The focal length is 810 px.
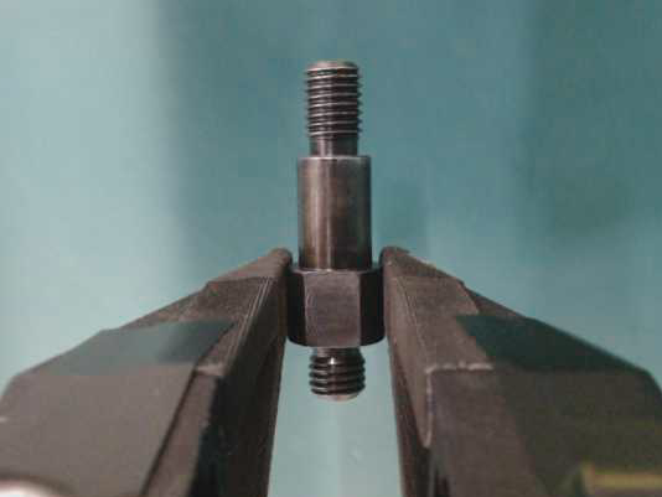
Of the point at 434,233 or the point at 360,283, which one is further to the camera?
the point at 434,233

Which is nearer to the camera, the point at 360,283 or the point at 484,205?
the point at 360,283

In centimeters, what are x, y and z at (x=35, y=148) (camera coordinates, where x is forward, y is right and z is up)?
(20.1, -7.3, 2.5)

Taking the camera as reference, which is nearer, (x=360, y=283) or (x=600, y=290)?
(x=360, y=283)

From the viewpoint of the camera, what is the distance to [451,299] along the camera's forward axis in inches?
4.51

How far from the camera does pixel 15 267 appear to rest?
8.14 inches

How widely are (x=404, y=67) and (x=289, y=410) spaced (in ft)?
0.304

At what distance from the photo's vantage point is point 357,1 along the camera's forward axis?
192 millimetres

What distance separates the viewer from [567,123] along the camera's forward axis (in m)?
0.198

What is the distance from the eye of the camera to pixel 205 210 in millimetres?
203

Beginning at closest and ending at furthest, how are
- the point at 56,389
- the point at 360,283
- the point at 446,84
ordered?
the point at 56,389 < the point at 360,283 < the point at 446,84

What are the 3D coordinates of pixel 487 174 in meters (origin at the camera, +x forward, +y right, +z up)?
(0.200, 0.039, 0.019)

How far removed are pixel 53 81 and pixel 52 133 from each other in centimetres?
1.3

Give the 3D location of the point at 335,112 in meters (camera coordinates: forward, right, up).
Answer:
(0.158, 0.001, 0.027)

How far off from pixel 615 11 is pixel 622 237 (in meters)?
0.056

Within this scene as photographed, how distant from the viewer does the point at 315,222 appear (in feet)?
0.519

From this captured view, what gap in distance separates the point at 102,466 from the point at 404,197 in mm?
143

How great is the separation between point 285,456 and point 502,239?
0.081m

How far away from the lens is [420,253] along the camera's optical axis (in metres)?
0.204

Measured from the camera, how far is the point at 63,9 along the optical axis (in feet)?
0.637

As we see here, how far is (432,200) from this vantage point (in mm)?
202

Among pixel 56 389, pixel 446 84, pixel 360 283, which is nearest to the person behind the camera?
pixel 56 389

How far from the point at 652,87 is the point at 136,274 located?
0.137m
